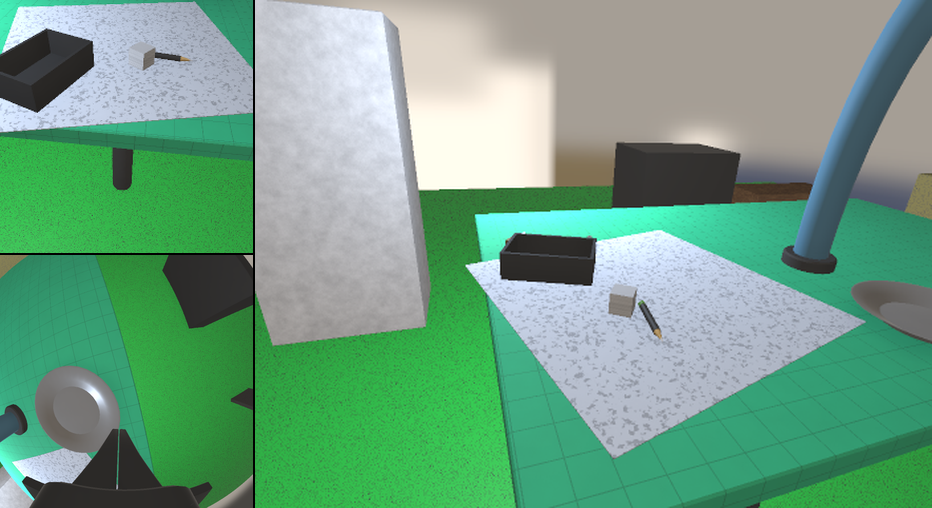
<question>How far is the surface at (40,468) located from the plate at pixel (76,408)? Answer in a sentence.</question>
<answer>Going straight from the surface at (40,468) to the plate at pixel (76,408) covers 30.4 cm.</answer>
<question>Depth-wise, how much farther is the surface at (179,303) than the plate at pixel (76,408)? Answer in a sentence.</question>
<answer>The surface at (179,303) sits deeper in the scene than the plate at pixel (76,408), by 79.9 cm.</answer>
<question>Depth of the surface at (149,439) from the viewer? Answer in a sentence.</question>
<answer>The camera is separated from the surface at (149,439) by 119.0 cm.</answer>
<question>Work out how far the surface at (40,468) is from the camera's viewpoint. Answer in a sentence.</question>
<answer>The surface at (40,468) appears at a camera distance of 25.0 cm.</answer>
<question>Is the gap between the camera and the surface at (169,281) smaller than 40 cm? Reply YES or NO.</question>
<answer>NO</answer>
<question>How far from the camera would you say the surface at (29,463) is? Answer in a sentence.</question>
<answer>In camera coordinates, the surface at (29,463) has a depth of 24.9 cm.</answer>
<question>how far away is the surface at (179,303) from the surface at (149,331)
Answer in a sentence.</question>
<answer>The vector from the surface at (149,331) to the surface at (179,303) has a length of 51.4 cm.</answer>
